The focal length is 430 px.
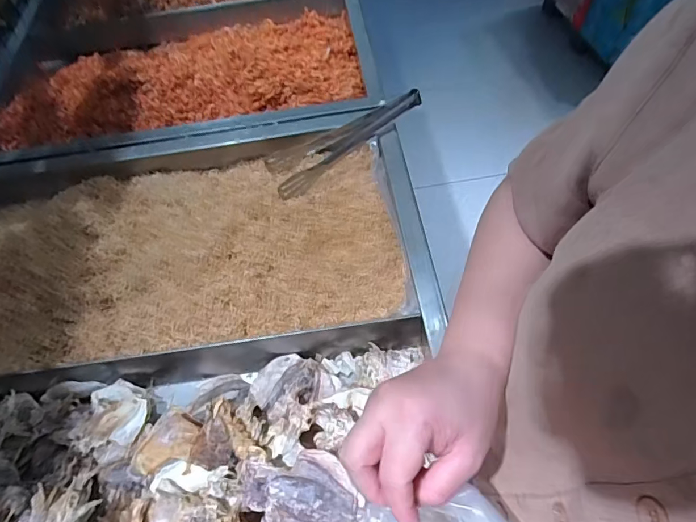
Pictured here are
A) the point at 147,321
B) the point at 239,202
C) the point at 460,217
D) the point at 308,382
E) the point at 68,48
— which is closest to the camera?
the point at 308,382

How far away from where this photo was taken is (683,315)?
190 millimetres

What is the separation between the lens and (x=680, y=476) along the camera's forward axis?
0.19m

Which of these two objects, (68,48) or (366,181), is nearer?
(366,181)

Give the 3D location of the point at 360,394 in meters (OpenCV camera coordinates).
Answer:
(0.015, 0.159, 0.511)

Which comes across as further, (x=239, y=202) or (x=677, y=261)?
(x=239, y=202)

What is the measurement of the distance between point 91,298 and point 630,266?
65.6 cm

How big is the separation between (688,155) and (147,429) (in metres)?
0.58

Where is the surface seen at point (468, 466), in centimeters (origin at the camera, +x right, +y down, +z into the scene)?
(7.5, 12.8, 26.7)

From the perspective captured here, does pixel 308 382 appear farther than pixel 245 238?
No

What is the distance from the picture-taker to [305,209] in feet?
2.21

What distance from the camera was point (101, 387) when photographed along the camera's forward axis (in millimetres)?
553

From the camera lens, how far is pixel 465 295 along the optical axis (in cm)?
36.5

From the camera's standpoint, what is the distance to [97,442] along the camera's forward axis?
0.52 metres

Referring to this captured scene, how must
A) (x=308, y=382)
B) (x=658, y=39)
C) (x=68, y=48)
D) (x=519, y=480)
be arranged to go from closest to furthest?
(x=658, y=39), (x=519, y=480), (x=308, y=382), (x=68, y=48)

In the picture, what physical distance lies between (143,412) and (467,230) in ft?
4.87

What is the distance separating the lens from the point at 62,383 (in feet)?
1.80

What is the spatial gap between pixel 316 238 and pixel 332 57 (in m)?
0.46

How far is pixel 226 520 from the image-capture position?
42.7 centimetres

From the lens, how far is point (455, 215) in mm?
1793

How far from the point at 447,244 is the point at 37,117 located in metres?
1.38

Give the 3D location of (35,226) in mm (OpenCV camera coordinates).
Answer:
(-493, -55, 676)

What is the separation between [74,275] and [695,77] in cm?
72.6
